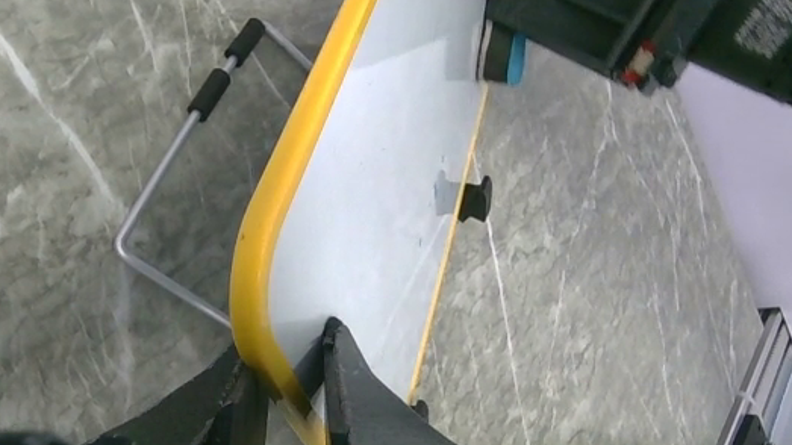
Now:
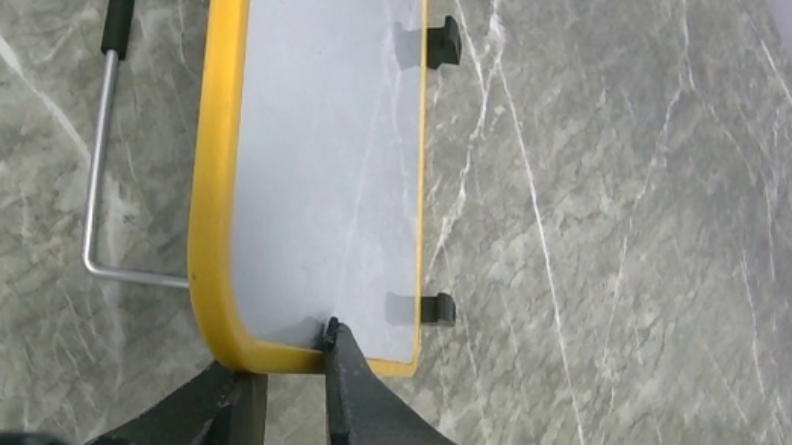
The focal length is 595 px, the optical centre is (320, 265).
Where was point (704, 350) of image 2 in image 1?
[626, 372]
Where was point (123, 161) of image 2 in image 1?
[134, 187]
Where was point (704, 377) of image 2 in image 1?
[626, 397]
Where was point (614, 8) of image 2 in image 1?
[553, 65]
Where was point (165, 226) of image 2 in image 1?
[173, 252]
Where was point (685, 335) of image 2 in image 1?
[611, 359]
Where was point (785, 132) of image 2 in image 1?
[685, 181]
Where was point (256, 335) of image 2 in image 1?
moved
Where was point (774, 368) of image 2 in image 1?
[679, 388]
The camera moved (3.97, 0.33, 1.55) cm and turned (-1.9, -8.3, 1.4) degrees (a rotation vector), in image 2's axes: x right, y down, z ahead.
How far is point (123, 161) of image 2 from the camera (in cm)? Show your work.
Same point in image 1: (134, 187)
Lens distortion: small
Without the rotation = (134, 187) rotated by (1.9, 8.3, -1.4) degrees = (222, 173)
Parallax in x = 222 - 123 = 99 px
Pixels from centre = 222 - 320 = -98 px
Depth = (focal length × move right - pixels from centre × move ahead) / parallax = (595 × 3.97 - (-98) × 1.55) / 99 = (2362.15 - (-151.9)) / 99 = 2514.05 / 99 = 25.4 cm
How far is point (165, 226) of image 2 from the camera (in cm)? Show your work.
Same point in image 1: (173, 252)
Lens distortion: small
Without the rotation = (173, 252) rotated by (1.9, 8.3, -1.4) degrees = (261, 235)
Parallax in x = 261 - 165 = 96 px
Pixels from centre = 261 - 320 = -59 px
Depth = (focal length × move right - pixels from centre × move ahead) / parallax = (595 × 3.97 - (-59) × 1.55) / 96 = (2362.15 - (-91.45)) / 96 = 2453.6 / 96 = 25.6 cm
